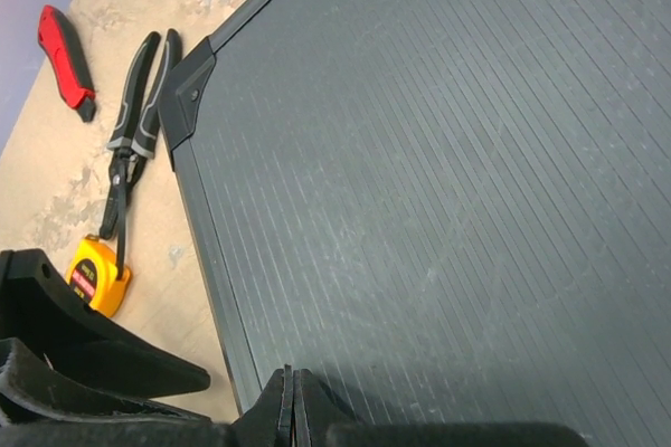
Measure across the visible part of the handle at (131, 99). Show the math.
True size ≈ 9.6 cm
Edge pixels: (120, 148), (146, 38)
Size in pixels = √((146 - 120)² + (148 - 38)²) = 113 px
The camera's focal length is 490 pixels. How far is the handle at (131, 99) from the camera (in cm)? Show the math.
Depth = focal length · true size / size in pixels = 490 · 9.6 / 113 = 41.6 cm
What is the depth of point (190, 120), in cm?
20.9
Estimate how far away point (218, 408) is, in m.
0.31
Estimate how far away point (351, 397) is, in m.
0.14
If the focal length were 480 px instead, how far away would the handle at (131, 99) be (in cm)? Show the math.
Depth = focal length · true size / size in pixels = 480 · 9.6 / 113 = 40.8 cm
